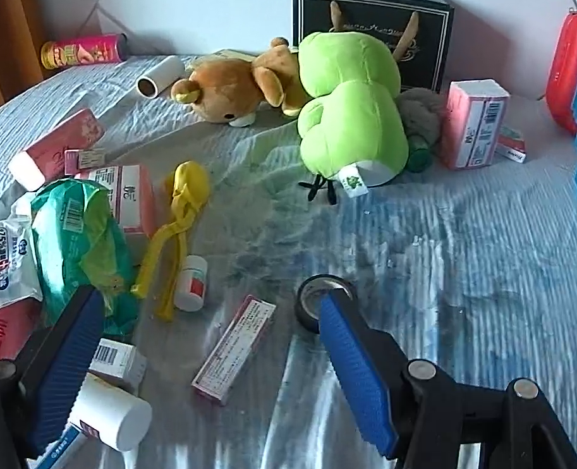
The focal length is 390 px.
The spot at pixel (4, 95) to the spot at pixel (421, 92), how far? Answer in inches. Approximately 36.2 in
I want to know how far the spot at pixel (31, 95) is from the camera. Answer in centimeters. Approximately 64.2 cm
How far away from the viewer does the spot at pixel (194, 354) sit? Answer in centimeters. Approximately 32.2 cm
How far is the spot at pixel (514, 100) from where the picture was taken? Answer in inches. Approximately 27.3 in
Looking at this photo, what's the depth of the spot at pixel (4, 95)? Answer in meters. Approximately 0.720 m
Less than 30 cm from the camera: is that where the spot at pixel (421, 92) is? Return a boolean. False
